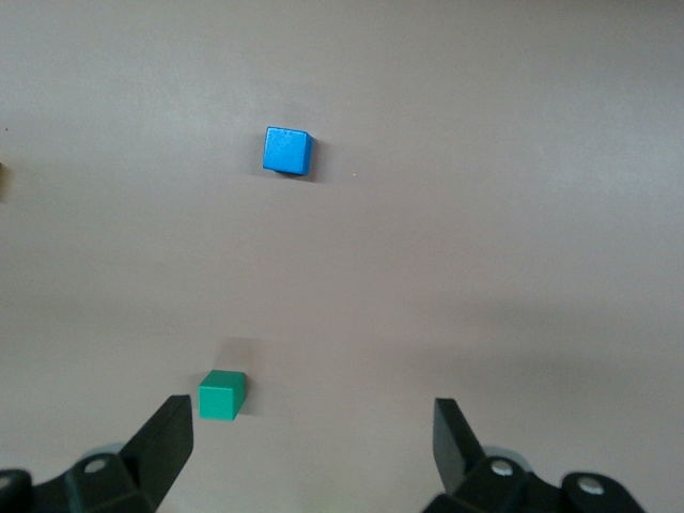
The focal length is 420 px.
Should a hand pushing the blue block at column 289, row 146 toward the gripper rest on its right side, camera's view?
no
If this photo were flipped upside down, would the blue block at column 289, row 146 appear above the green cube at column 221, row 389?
no
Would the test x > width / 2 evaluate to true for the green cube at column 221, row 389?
no
